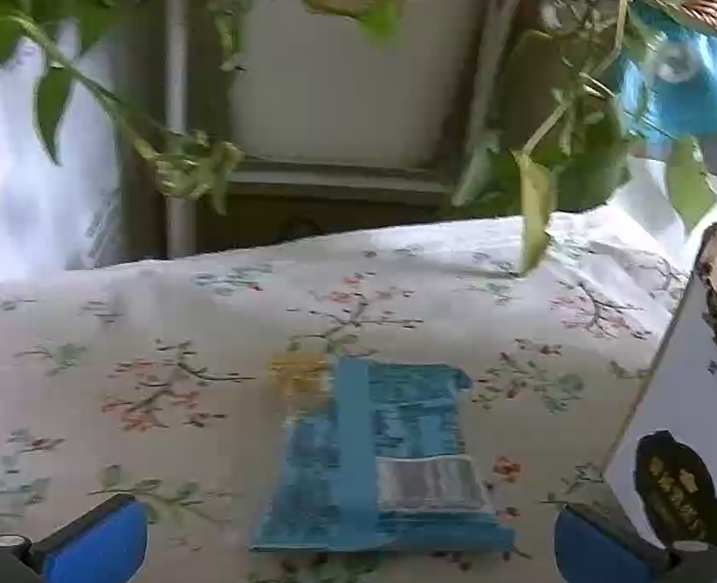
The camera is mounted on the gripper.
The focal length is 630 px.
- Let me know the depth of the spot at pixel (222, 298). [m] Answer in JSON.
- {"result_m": 0.278}
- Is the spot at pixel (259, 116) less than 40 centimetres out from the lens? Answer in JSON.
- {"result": false}
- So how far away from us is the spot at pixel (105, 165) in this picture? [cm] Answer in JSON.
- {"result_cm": 46.6}
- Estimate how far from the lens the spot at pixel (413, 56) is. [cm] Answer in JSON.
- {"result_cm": 49.0}
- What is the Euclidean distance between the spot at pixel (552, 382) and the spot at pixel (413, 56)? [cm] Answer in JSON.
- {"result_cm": 33.5}
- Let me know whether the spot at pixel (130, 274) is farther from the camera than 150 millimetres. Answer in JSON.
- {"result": true}
